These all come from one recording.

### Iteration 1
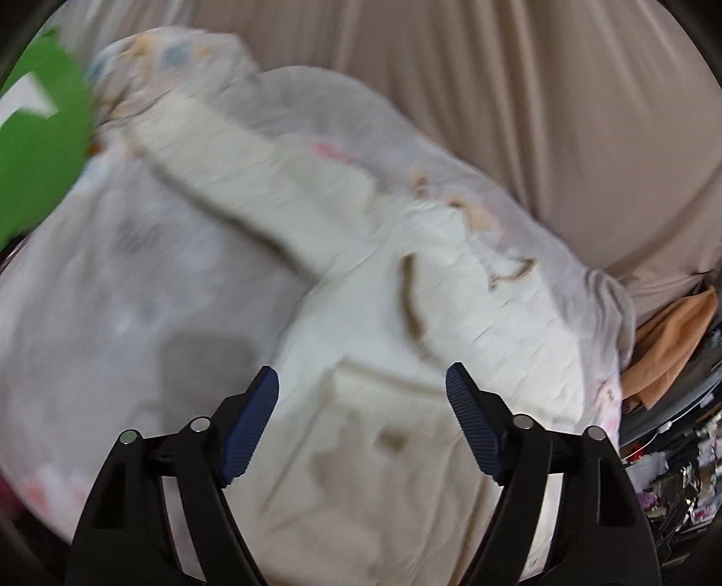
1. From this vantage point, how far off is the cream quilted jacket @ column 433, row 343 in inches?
12.2in
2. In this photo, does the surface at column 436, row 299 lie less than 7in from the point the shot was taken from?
no
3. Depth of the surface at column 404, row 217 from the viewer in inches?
16.0in
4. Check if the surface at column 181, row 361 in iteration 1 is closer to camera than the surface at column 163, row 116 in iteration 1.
yes
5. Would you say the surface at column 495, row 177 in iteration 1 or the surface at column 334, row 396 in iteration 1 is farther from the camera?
the surface at column 495, row 177 in iteration 1

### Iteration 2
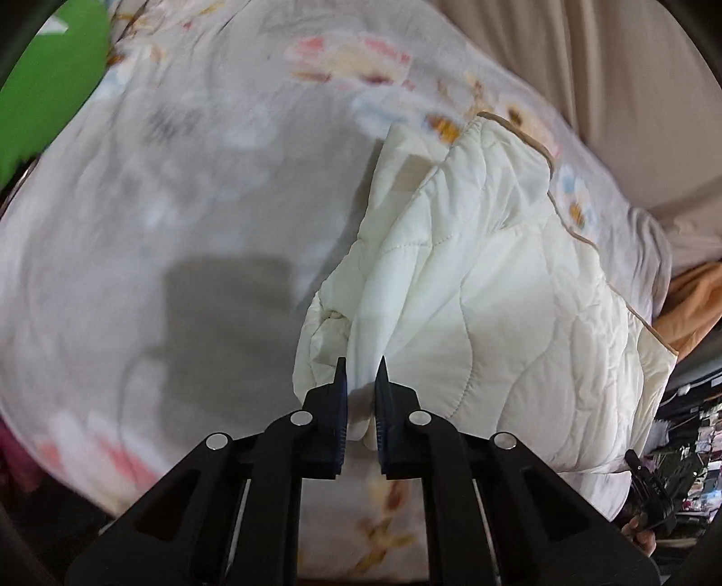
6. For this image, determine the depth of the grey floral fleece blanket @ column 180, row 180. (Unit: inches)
7.2in
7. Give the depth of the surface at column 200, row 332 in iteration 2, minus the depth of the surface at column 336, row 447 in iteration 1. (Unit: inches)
-2.6in

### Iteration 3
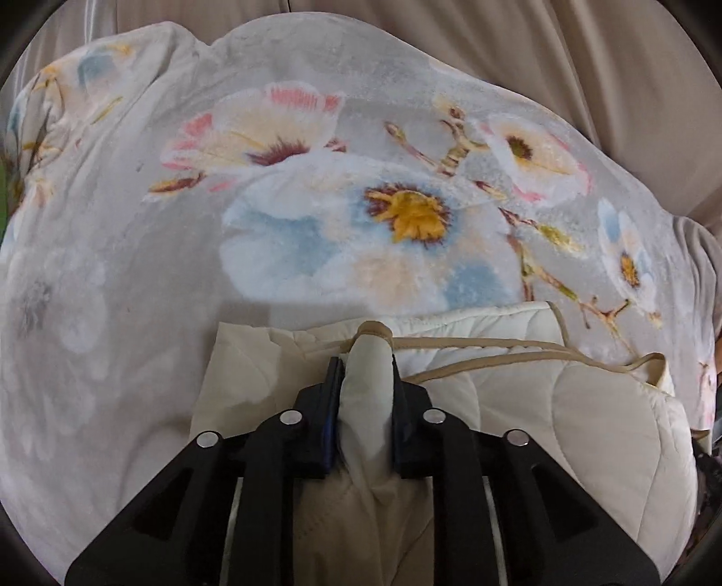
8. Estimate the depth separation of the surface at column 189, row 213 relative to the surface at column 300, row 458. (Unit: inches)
4.0in
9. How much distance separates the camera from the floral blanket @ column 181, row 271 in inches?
5.8in
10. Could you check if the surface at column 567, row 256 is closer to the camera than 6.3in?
no
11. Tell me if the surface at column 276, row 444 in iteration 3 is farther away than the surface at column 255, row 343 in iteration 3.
no
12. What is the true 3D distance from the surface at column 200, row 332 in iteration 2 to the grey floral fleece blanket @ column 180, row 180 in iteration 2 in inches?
5.1in
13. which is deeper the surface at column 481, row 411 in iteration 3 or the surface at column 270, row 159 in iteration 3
the surface at column 270, row 159 in iteration 3
